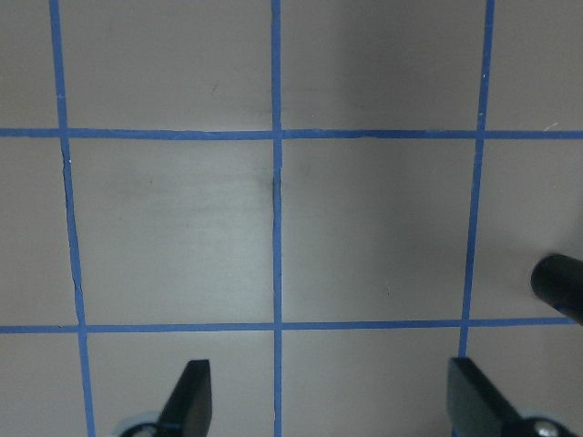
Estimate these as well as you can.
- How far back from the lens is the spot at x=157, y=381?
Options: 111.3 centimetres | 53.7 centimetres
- 53.7 centimetres
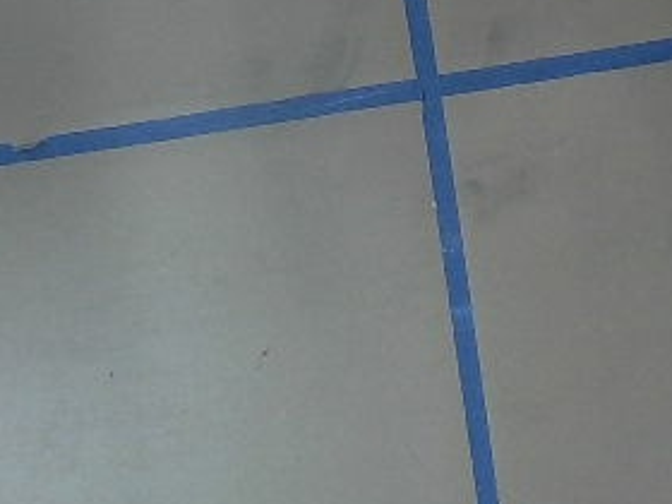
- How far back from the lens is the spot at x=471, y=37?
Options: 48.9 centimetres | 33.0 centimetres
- 48.9 centimetres
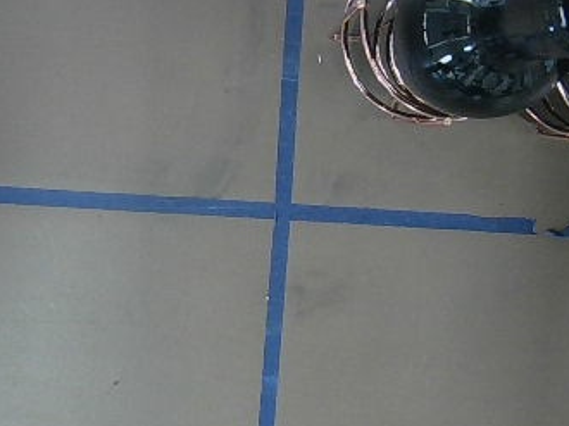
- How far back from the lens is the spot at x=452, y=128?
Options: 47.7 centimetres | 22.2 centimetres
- 47.7 centimetres
